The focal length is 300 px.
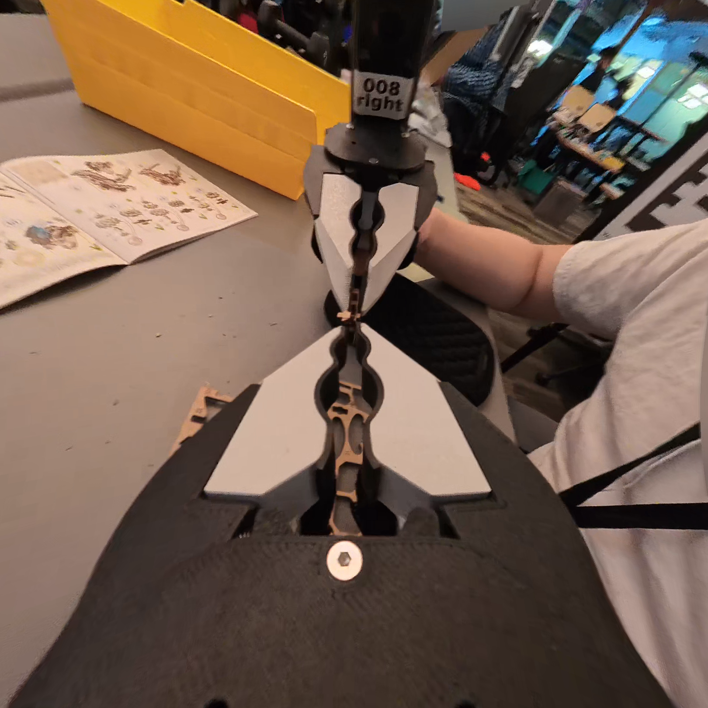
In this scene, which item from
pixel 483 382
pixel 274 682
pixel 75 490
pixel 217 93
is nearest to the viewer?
pixel 274 682

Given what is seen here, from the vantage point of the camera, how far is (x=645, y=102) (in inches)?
162.22

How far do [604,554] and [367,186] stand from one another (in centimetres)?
33.0

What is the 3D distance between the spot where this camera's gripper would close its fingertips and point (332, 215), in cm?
7.6

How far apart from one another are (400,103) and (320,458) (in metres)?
0.243

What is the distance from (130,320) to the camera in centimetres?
20.9

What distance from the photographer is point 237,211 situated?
329 mm

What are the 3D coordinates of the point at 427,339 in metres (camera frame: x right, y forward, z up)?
(0.071, 0.288, 0.014)

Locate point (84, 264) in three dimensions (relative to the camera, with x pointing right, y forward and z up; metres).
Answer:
(-0.193, 0.213, 0.064)

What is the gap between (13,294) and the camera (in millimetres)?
185

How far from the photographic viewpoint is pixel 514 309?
16.16 inches

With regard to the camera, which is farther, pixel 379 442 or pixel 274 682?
pixel 379 442

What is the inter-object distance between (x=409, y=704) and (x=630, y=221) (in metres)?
0.814

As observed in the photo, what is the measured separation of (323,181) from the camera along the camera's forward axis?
194 millimetres

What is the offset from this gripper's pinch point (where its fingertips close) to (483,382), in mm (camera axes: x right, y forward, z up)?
(124, 129, -41)

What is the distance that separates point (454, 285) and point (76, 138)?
0.446 m

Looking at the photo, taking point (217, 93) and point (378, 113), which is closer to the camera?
point (378, 113)

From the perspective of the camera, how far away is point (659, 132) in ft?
12.903

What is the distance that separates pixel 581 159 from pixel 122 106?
16.062 ft

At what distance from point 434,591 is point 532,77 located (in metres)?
2.523

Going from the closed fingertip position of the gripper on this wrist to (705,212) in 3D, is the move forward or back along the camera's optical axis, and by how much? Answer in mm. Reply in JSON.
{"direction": "forward", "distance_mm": 335}

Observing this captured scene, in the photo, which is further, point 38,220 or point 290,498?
point 38,220

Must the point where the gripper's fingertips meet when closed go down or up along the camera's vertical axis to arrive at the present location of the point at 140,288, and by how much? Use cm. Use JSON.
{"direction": "up", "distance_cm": 3.6}

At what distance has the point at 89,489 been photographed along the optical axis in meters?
0.147

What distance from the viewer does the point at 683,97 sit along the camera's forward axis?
3.911 meters

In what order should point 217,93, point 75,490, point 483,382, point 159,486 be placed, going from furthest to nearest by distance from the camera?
1. point 217,93
2. point 483,382
3. point 75,490
4. point 159,486

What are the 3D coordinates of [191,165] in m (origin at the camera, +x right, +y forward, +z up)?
(-0.192, 0.351, 0.223)
